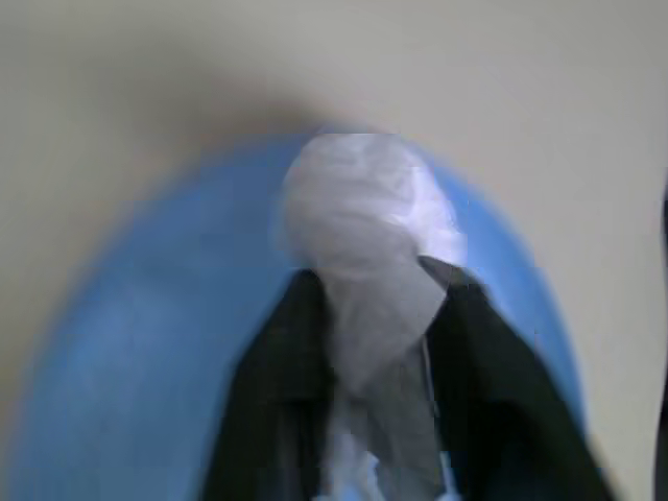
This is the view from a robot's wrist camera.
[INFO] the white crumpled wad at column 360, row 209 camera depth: 0.086 meters
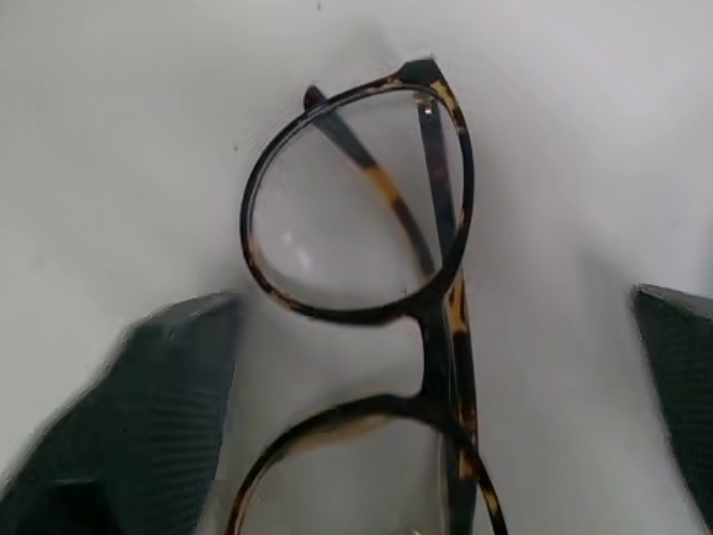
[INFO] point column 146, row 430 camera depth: 0.067 meters
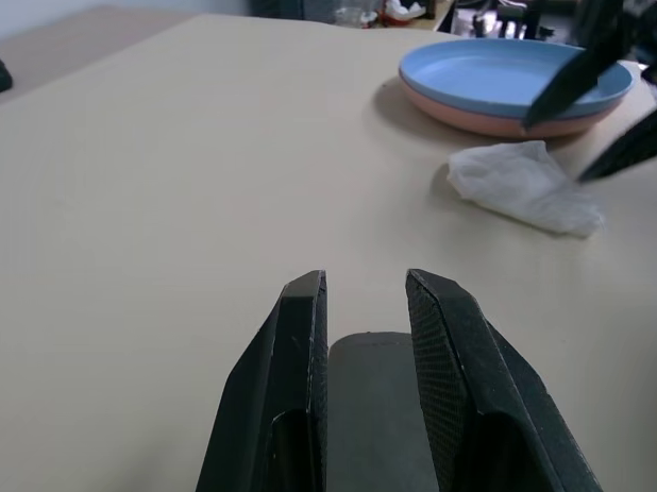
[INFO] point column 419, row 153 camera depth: 0.311 meters
